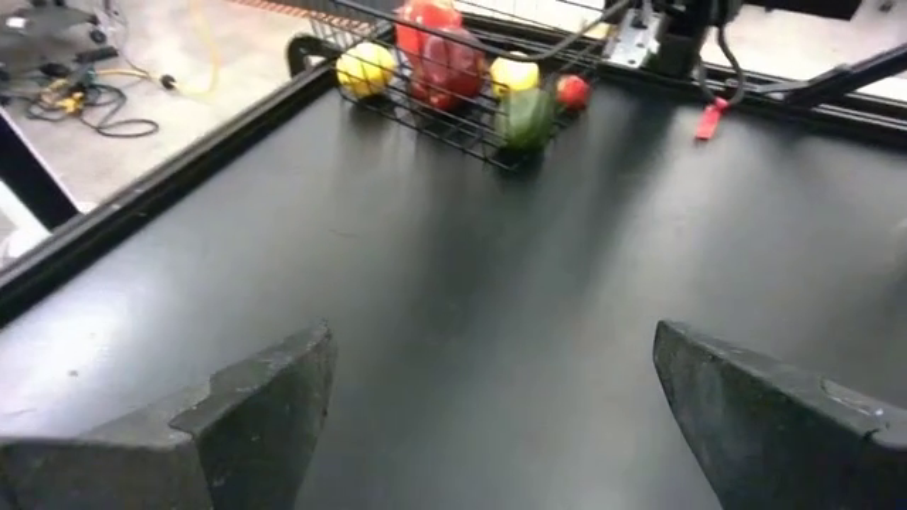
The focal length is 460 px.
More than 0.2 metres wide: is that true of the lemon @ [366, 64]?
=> No
